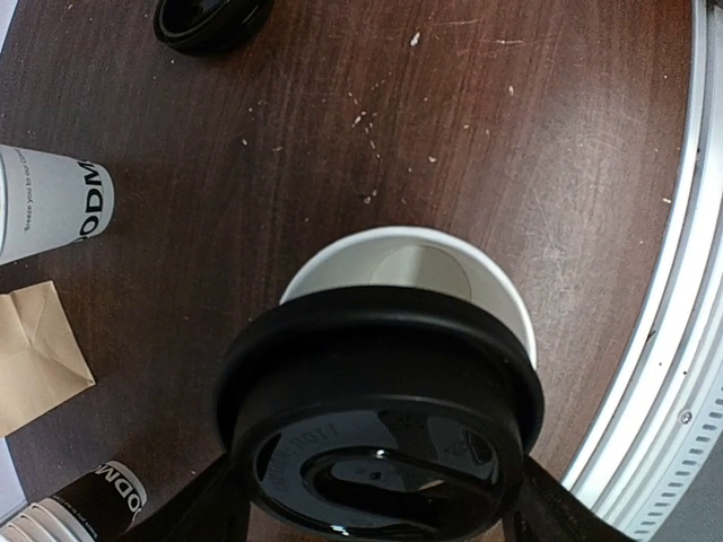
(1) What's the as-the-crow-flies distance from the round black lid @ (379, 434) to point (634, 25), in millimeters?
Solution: 274 millimetres
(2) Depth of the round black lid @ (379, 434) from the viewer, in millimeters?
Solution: 71 millimetres
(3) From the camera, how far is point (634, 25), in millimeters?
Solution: 165 millimetres
